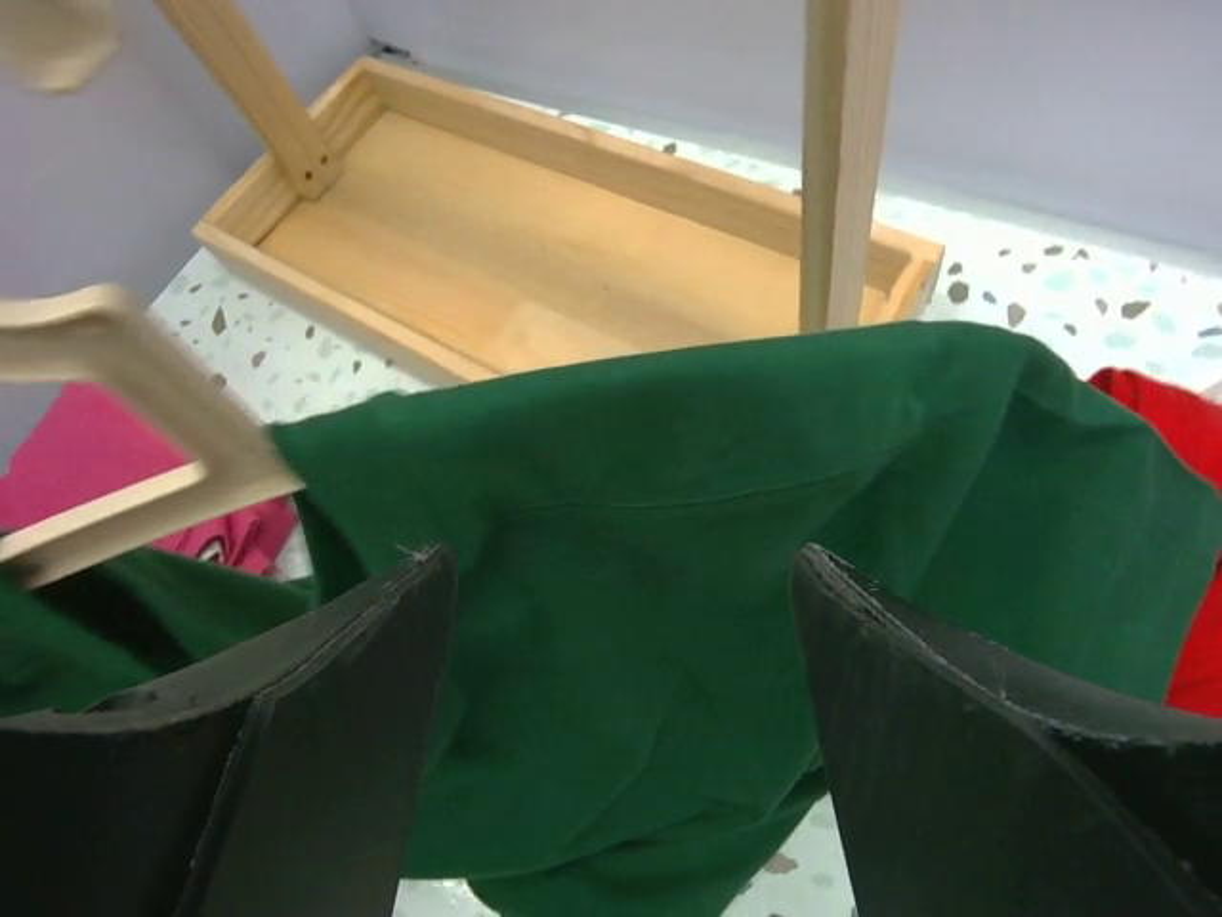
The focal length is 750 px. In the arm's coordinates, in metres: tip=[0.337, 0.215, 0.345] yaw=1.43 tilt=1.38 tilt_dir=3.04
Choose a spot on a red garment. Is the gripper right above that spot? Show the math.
Red garment: at (1180, 415)
Where the gripper would land: (743, 767)
Gap right in the image ~ 0.203 m
Gap up in the image ~ 0.114 m
Image right, in the arm's axes = (cos(yaw), sin(yaw)) = (cos(1.43), sin(1.43)) = (0.140, 0.990)
Image up, in the arm's axes = (-sin(yaw), cos(yaw)) = (-0.990, 0.140)
Move = gap right * image right + gap up * image up = 0.203 * (0.140, 0.990) + 0.114 * (-0.990, 0.140) = (-0.084, 0.217) m
New position = tip + move = (0.337, 0.215) + (-0.084, 0.217) = (0.253, 0.432) m
Distance to move = sqrt((-0.084)**2 + 0.217**2) = 0.233 m
Lined up (within 0.02 m)? 0.233 >= 0.02, so no
